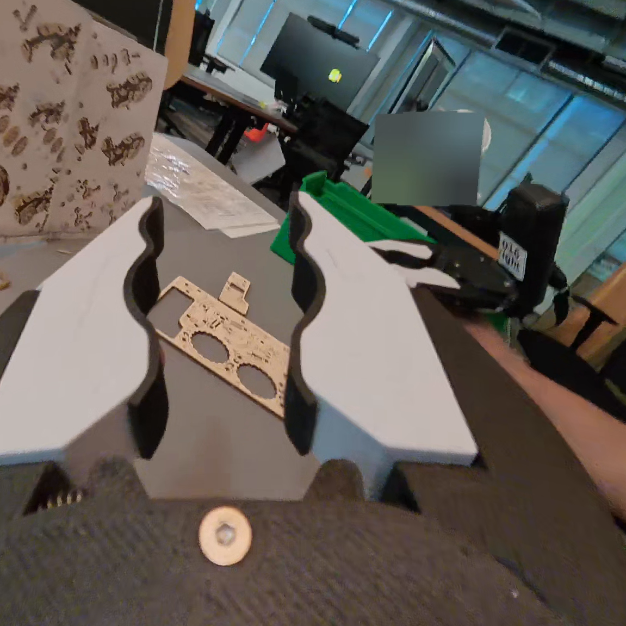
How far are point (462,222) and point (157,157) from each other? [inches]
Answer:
55.9
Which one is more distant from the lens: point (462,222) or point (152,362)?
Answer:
point (462,222)
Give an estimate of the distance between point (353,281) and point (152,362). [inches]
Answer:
1.8
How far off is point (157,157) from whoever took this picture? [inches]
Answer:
23.7
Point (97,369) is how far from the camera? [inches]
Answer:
2.8
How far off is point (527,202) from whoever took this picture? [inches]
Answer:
15.1
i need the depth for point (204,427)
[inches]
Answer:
10.3
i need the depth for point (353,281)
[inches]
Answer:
3.9
